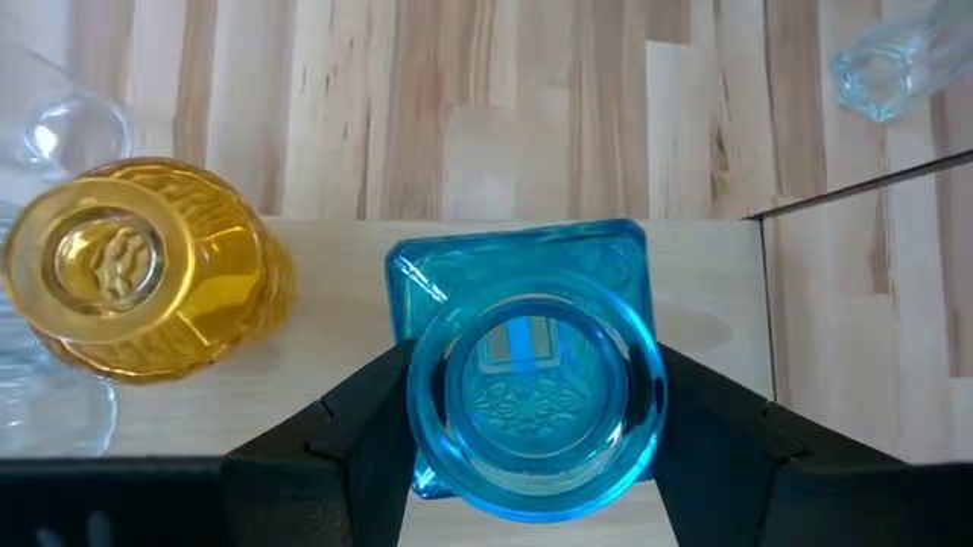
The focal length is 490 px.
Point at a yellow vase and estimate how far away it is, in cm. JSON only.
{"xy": [149, 268], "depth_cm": 13.5}
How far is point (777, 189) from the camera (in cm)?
33.3
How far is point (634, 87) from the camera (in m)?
0.324
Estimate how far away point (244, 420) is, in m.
0.225
